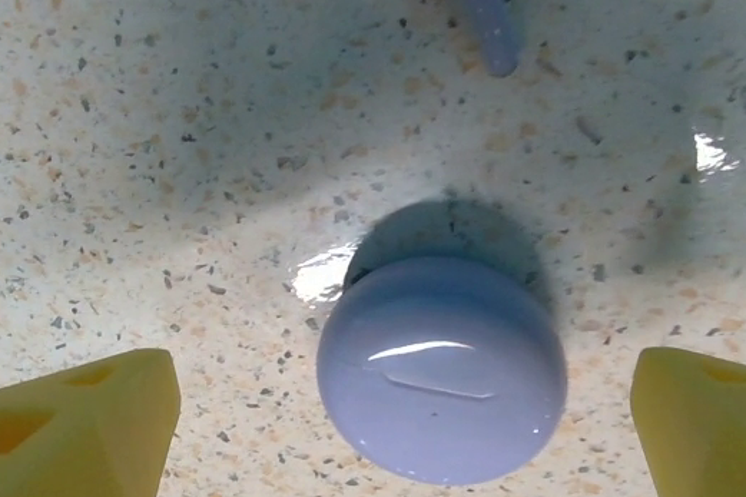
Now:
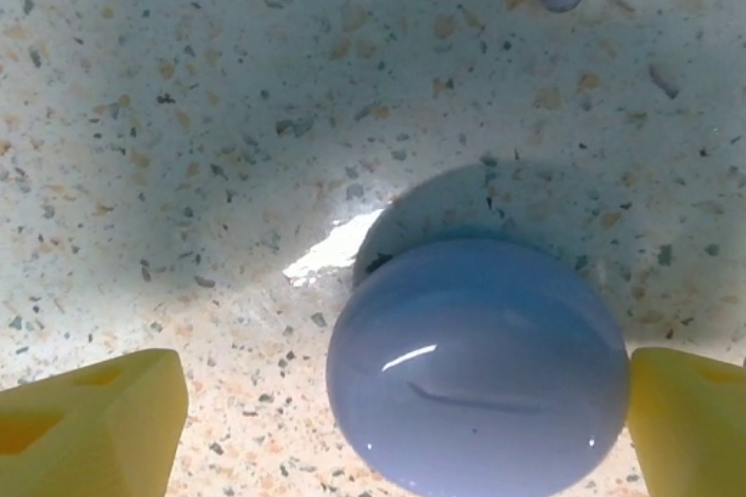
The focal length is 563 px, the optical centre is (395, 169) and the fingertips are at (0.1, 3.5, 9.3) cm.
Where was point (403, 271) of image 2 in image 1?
[381, 281]
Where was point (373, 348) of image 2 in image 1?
[356, 345]
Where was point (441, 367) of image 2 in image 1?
[412, 360]
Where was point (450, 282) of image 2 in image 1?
[417, 291]
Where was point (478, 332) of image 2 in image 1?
[444, 331]
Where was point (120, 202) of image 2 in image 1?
[149, 221]
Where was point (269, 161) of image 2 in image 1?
[272, 189]
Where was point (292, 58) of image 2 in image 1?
[290, 107]
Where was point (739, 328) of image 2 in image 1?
[665, 336]
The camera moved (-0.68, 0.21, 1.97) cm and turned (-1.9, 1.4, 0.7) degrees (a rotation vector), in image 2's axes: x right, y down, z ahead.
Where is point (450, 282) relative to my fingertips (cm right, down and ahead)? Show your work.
In image 1: (417, 291)
Lens distortion: small
Without the rotation = (417, 291) rotated by (1.9, -1.4, -0.7) degrees = (404, 271)
Shift in x = 404 - 450 = -46 px
Pixels from centre = 404 - 395 = 9 px
Depth = (focal length * move right - pixels from centre * move ahead) / shift = (563 * (-0.68) - 9 * 1.97) / (-46) = (-382.84 - 17.73) / (-46) = -400.57 / (-46) = 8.7 cm
Right of the camera = (x - centre x) * depth / focal length = (450 - 395) * 8.7 / 563 = 0.8 cm
Down from the camera = (y - centre y) * depth / focal length = (282 - 169) * 8.7 / 563 = 1.7 cm
Offset = (right, down, depth) - fingertips = (0.8, 1.7, 8.7) - (0.1, 3.5, 9.3) = (0.7, -1.8, -0.6) cm
Would closing now pinch that exact spot? maybe
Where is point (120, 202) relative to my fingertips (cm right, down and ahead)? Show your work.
In image 1: (149, 221)
Lens distortion: small
Without the rotation = (149, 221) rotated by (1.9, -1.4, -0.7) degrees = (134, 206)
Shift in x = 134 - 120 = 14 px
Pixels from centre = 134 - 395 = -261 px
Depth = (focal length * move right - pixels from centre * move ahead) / shift = (563 * (-0.68) - (-261) * 1.97) / 14 = (-382.84 - (-514.17)) / 14 = 131.33 / 14 = 9.4 cm
Right of the camera = (x - centre x) * depth / focal length = (120 - 395) * 9.4 / 563 = -4.6 cm
Down from the camera = (y - centre y) * depth / focal length = (202 - 169) * 9.4 / 563 = 0.6 cm
Offset = (right, down, depth) - fingertips = (-4.6, 0.6, 9.4) - (0.1, 3.5, 9.3) = (-4.7, -2.9, 0.1) cm
Would closing now pinch that exact spot? no
